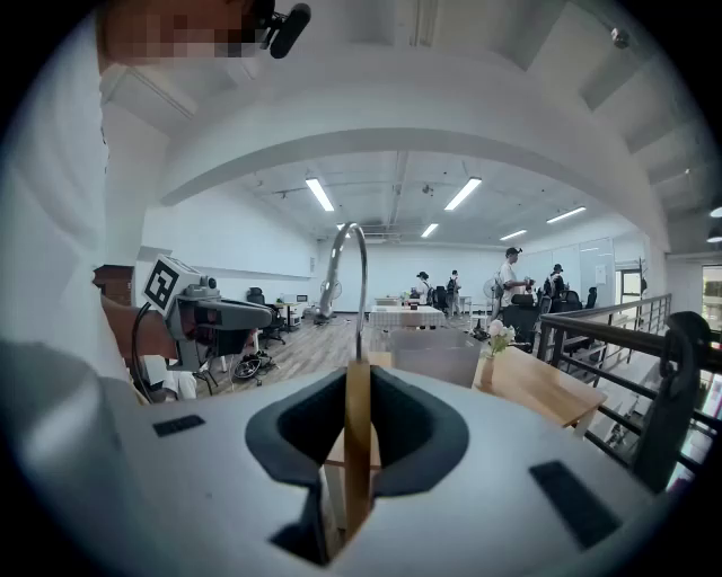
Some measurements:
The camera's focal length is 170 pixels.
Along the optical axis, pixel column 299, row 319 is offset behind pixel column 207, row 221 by 2.84 m.
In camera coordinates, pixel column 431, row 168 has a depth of 2.91 m.
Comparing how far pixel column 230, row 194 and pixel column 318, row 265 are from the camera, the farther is pixel column 318, row 265.
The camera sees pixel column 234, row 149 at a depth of 0.89 m.
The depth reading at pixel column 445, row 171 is 2.96 m.
